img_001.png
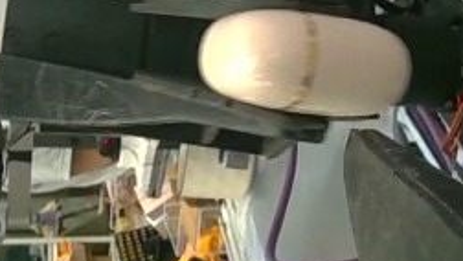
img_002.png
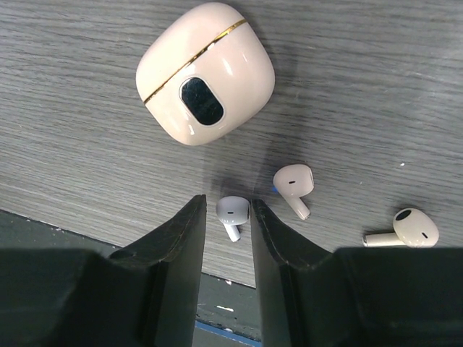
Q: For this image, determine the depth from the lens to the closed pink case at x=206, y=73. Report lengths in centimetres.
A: 9.8
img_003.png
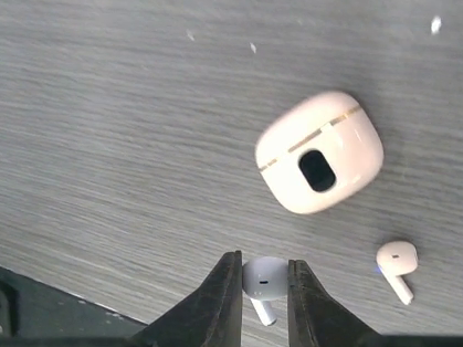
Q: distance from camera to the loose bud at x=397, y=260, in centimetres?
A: 18.9
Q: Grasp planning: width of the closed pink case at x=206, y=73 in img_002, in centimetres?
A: 5.0
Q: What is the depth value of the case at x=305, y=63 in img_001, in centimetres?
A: 15.5
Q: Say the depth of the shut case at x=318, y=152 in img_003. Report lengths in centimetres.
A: 17.8
